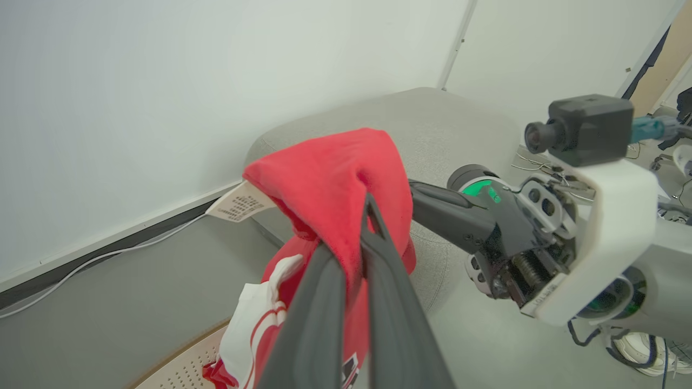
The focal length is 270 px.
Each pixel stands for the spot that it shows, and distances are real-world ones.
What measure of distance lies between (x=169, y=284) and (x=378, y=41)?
98.2 cm

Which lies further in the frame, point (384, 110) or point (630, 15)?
point (630, 15)

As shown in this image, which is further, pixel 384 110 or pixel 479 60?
pixel 479 60

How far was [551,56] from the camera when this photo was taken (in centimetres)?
120.8

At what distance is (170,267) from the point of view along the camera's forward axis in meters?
0.59

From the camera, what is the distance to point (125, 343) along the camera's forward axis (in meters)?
0.45

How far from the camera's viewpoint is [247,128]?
2.376 feet

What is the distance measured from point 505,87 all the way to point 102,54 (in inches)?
62.97

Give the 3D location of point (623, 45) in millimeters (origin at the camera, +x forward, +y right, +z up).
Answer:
(1043, 1185, 606)

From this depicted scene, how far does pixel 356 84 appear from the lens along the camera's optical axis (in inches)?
39.96

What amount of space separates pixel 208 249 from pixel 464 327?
64.6cm

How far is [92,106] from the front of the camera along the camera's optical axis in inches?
16.77

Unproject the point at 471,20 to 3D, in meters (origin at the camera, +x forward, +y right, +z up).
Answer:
(1.330, 0.653, 0.861)

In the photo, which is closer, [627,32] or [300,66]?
[300,66]

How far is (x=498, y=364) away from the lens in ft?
1.83

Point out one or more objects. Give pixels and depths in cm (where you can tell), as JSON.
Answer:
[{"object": "cloth", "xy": [330, 172]}, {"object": "cream perforated basket", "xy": [181, 367], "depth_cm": 36.4}]

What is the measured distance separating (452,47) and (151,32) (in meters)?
1.50

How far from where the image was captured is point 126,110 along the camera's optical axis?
1.547 ft
